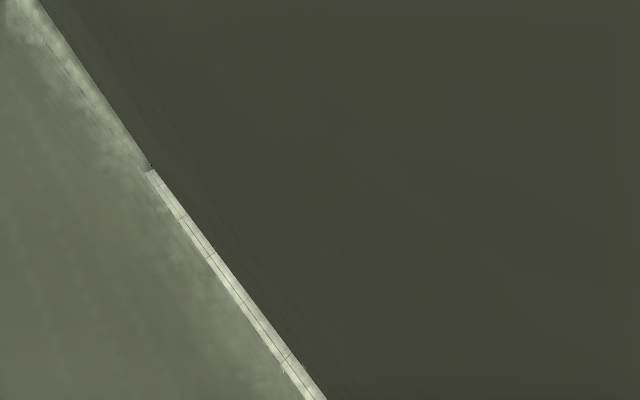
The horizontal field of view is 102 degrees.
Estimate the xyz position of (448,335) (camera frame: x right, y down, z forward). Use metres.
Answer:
(0.082, 0.086, 0.164)

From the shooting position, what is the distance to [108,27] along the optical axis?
1.481 feet

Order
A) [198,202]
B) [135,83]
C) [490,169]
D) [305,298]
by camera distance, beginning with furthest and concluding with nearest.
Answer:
[198,202], [135,83], [305,298], [490,169]

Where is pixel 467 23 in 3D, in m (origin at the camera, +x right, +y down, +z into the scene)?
(0.040, -0.048, 0.070)

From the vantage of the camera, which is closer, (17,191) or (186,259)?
(17,191)

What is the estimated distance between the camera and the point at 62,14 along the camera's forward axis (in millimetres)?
1000

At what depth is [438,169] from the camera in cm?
10.2

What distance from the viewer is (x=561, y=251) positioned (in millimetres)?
84

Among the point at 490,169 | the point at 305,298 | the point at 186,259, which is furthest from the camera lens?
the point at 186,259

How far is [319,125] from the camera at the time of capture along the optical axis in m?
0.146

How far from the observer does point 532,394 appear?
13.4 cm

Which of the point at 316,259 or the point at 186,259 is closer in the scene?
the point at 316,259

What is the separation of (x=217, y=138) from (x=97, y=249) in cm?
22.2

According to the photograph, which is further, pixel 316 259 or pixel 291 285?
pixel 291 285

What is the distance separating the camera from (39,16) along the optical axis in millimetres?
1881

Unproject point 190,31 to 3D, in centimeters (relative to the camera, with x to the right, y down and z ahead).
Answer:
(-10.3, -13.4, 20.6)

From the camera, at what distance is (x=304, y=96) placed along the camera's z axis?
142 millimetres

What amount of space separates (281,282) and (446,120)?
20.53 inches

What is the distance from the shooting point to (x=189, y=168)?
0.665m

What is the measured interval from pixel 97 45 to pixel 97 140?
439 millimetres

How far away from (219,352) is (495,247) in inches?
8.55

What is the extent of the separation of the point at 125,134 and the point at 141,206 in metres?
3.040

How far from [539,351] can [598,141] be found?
100 mm
